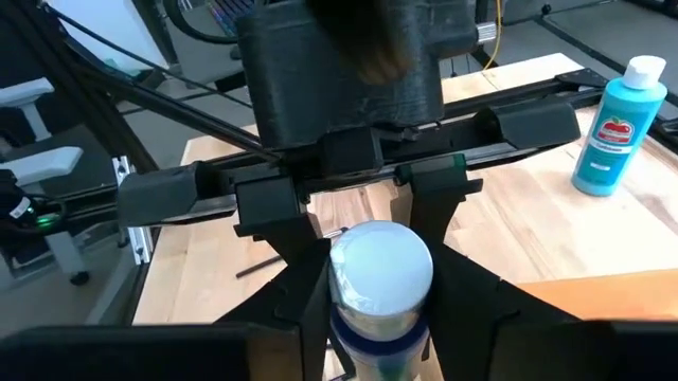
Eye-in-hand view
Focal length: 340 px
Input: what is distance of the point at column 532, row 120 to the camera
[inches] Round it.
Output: 5in
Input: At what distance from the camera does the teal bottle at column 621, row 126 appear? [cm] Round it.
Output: 36cm
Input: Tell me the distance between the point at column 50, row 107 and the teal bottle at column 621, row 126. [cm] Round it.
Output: 172cm
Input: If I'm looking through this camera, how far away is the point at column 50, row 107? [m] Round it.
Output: 1.30m
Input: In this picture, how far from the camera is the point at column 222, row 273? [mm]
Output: 442mm
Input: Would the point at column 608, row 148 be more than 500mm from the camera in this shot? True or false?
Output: false
